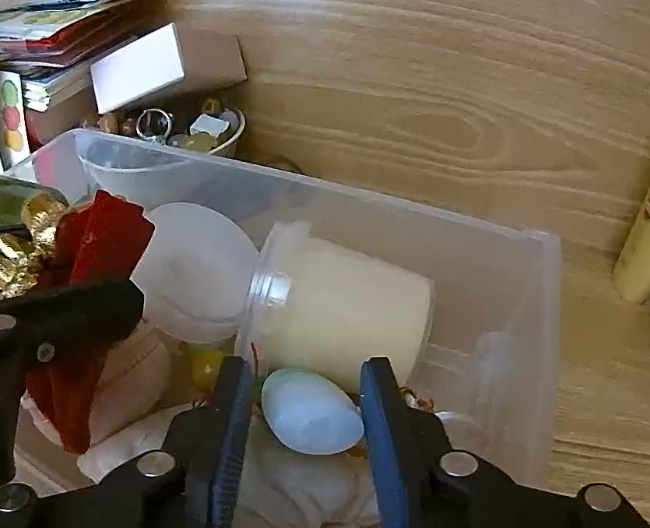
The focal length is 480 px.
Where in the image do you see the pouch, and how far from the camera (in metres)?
[97,236], 0.132 metres

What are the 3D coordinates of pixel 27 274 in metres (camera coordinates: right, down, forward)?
(-0.093, 0.004, 0.130)

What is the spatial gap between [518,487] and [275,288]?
0.110 metres

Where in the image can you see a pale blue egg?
[312, 412]

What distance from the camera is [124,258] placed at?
137mm

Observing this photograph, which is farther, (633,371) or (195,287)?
(633,371)

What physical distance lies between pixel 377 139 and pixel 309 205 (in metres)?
0.122

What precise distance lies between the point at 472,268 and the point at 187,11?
25.1 centimetres

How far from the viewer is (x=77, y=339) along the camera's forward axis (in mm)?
106

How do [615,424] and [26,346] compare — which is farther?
[615,424]

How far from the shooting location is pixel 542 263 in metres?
0.172

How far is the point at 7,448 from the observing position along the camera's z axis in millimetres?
66

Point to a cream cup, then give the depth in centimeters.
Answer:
(347, 313), 16.9 centimeters

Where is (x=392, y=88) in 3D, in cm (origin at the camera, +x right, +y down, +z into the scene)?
(4.3, -10.8, 28.2)

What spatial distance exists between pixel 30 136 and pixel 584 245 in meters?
0.372

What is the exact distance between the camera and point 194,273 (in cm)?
19.6

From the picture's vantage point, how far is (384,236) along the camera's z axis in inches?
7.89

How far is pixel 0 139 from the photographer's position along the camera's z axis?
0.834 ft

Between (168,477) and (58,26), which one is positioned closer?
(168,477)

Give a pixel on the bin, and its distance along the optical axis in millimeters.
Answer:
(385, 204), 192 millimeters

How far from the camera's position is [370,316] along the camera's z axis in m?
0.169
